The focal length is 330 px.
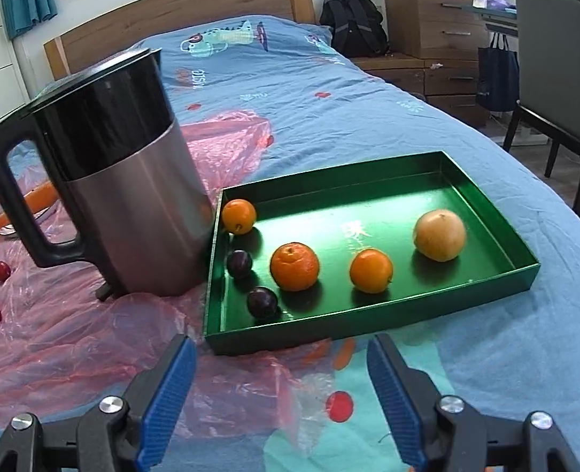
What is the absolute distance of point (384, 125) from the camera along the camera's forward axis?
554 millimetres

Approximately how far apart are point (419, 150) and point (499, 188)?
0.150 m

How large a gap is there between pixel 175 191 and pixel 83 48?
187.1cm

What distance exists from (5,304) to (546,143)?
2.391 m

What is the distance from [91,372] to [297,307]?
0.676 feet

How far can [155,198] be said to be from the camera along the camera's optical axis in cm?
27.3

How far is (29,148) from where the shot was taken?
3.354 ft

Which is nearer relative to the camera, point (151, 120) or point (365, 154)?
point (151, 120)

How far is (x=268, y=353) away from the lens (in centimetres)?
24.9

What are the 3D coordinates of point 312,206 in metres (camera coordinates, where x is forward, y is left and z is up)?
(0.396, -0.028, 0.035)

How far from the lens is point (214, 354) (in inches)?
10.01

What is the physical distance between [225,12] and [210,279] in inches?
68.17

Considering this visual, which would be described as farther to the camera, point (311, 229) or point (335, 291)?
point (311, 229)

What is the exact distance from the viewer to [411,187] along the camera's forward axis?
0.395 metres

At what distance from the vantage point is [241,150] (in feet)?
1.646

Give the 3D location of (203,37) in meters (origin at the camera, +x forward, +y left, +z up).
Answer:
(1.198, 0.363, 0.860)

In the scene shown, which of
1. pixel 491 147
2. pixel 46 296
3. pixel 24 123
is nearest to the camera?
pixel 24 123

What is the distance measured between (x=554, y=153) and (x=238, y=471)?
5.462ft

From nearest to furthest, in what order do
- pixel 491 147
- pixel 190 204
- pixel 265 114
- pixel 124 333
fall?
pixel 124 333 → pixel 190 204 → pixel 491 147 → pixel 265 114

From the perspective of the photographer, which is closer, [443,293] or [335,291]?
[443,293]

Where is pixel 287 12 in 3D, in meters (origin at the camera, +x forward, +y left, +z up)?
(1.504, 0.003, 1.228)

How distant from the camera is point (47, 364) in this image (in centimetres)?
25.9

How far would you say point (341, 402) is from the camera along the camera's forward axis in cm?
20.9
